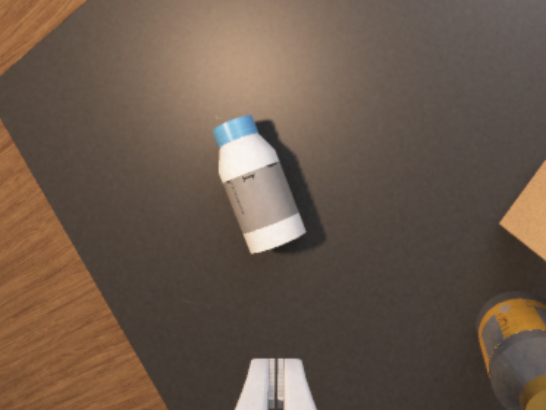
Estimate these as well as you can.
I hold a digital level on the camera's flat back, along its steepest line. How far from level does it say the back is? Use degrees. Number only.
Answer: 20
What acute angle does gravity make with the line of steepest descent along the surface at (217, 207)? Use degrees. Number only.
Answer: 90
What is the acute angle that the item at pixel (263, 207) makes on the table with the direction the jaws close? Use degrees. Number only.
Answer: 67
